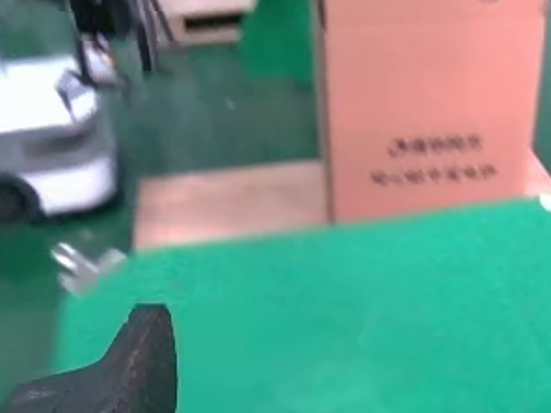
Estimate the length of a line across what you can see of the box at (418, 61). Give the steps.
Real size: about 38.6 cm
Edges: (316, 72), (542, 49)
Size in the image = sqrt((542 - 316)^2 + (72 - 49)^2) = 227 px
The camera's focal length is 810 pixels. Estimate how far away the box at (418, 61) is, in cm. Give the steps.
Depth = focal length * real size / size in the image = 810 * 38.6 / 227 = 137.7 cm
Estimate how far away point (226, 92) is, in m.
2.530
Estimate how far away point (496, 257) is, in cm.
84.4
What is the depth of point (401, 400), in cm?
69.4
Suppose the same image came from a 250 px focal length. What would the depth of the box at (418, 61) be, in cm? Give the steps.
Depth = focal length * real size / size in the image = 250 * 38.6 / 227 = 42.5 cm
